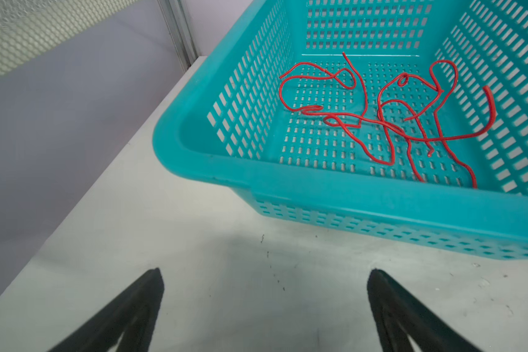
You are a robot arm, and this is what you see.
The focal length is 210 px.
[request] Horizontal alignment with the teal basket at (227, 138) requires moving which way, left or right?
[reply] Left.
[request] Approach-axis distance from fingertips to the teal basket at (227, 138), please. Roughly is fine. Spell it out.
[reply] Eighty-six millimetres.
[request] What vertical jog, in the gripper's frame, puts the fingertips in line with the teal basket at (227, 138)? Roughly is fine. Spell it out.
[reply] Thirty-four millimetres up.
